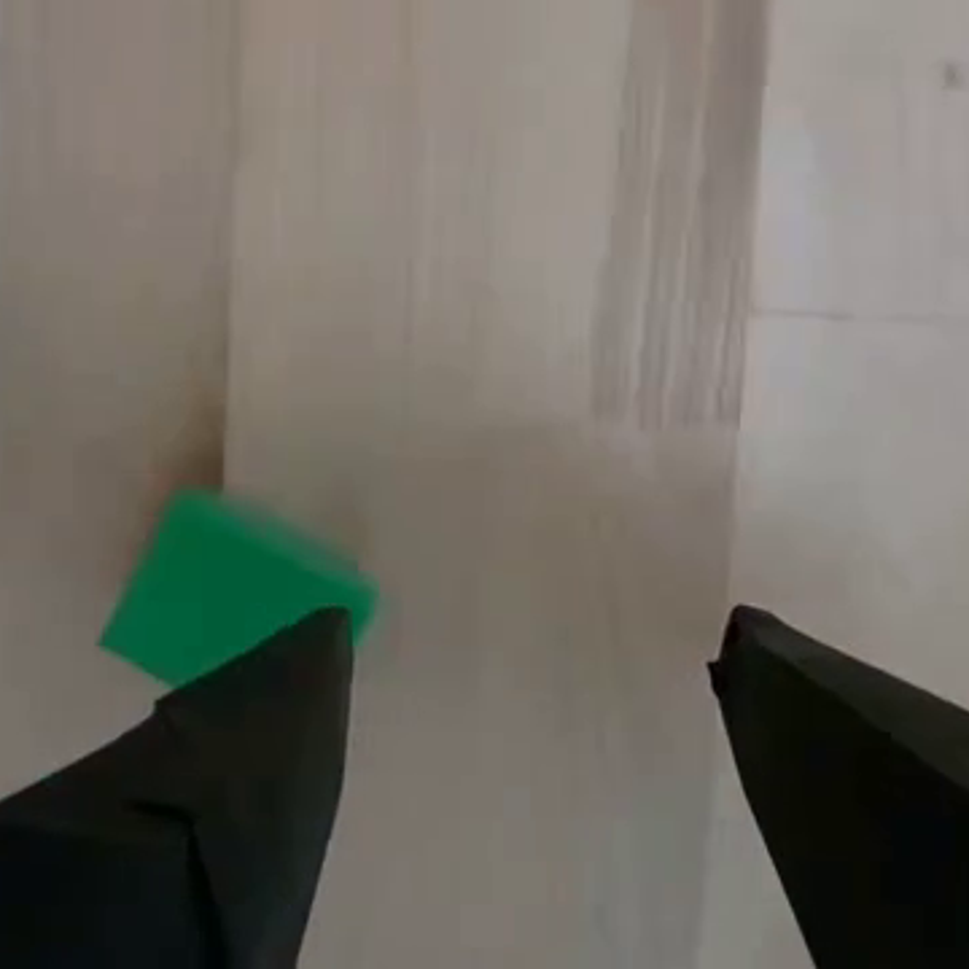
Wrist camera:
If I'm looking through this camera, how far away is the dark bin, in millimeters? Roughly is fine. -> I can't spot any dark bin.
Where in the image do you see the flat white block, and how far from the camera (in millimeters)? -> I can't find the flat white block in this picture.
